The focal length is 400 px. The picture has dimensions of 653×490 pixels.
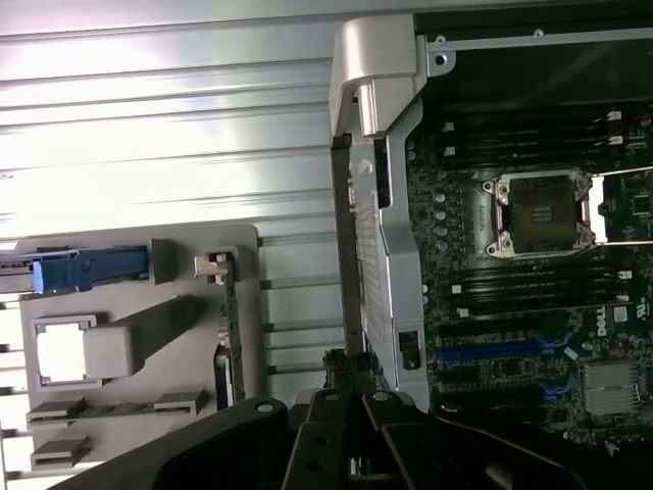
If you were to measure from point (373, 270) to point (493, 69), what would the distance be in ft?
0.466

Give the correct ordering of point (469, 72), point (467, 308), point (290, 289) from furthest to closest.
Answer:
point (290, 289) > point (467, 308) > point (469, 72)

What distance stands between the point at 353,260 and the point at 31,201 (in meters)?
0.303

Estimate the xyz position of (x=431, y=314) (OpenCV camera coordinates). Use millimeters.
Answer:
(93, 57, 353)

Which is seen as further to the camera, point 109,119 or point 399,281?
point 109,119

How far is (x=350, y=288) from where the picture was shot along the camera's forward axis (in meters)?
0.354

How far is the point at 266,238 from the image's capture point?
0.369 metres

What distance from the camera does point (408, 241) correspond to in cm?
20.6

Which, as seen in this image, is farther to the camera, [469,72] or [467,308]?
[467,308]

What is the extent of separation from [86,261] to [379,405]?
208mm

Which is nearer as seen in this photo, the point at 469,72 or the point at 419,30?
the point at 419,30

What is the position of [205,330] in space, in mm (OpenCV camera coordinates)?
(-109, 73, 366)

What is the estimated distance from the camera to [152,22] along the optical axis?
36.0cm

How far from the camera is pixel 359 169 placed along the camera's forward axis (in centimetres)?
21.5

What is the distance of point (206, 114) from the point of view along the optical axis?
364mm

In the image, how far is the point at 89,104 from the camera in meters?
0.364

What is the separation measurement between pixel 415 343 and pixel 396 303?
0.023 metres

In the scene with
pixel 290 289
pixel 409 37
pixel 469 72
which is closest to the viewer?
pixel 409 37

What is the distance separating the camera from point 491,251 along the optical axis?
35.2cm

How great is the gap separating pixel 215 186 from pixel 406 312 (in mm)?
235

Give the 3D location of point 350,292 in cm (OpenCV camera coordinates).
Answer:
(2.2, 3.7, 35.4)

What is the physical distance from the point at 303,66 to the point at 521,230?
243mm

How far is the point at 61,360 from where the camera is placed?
0.348 m
